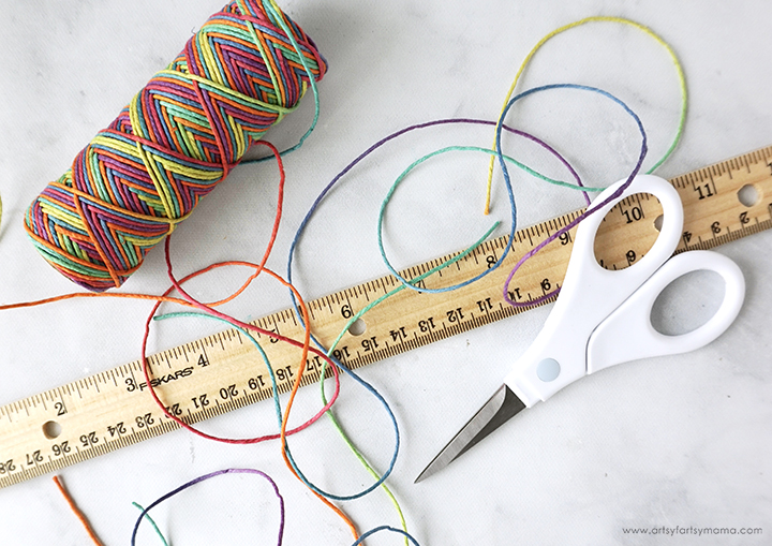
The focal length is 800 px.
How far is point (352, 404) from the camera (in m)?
0.278
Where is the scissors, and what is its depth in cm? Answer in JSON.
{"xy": [603, 316], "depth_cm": 26.3}
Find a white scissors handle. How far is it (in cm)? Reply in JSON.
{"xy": [592, 295], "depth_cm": 26.1}
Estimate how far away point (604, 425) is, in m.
0.278
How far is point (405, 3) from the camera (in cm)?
27.5
